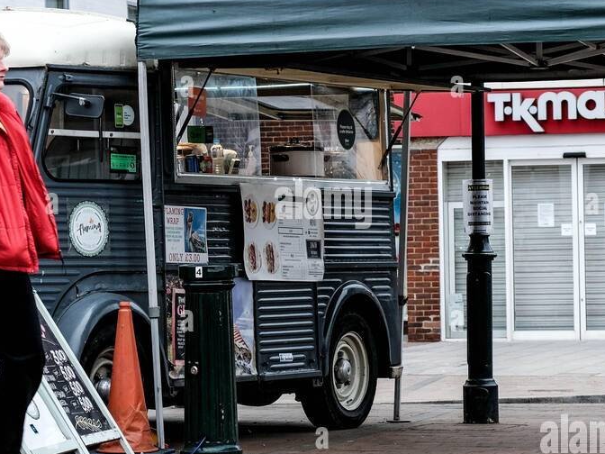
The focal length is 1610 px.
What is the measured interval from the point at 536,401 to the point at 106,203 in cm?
617

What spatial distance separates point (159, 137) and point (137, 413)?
180cm

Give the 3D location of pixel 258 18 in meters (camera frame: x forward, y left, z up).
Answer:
(9.18, 0.25, 1.19)

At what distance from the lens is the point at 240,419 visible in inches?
516

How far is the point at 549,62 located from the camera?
37.7 ft

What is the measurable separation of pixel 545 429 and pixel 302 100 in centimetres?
291

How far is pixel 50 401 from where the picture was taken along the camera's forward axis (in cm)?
819

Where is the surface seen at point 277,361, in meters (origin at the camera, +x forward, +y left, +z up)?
(10.81, 0.17, -0.90)

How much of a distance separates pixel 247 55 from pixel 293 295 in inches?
87.1

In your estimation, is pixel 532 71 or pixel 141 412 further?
pixel 532 71

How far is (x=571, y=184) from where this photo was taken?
902 inches

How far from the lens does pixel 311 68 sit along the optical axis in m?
10.9

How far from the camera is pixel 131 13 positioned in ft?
75.1

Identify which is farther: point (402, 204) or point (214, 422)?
point (402, 204)

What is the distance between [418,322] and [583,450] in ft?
45.0

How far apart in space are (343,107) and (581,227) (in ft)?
37.7

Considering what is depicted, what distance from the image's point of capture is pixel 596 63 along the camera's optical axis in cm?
1222

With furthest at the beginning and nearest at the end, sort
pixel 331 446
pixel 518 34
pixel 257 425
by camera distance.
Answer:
pixel 257 425
pixel 331 446
pixel 518 34

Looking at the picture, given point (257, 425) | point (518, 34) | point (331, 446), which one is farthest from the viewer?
point (257, 425)

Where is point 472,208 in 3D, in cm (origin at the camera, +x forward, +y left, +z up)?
(1182, -125, 14)

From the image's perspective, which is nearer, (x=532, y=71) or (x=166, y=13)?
(x=166, y=13)

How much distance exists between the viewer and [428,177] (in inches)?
922

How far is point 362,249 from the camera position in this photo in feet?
39.0
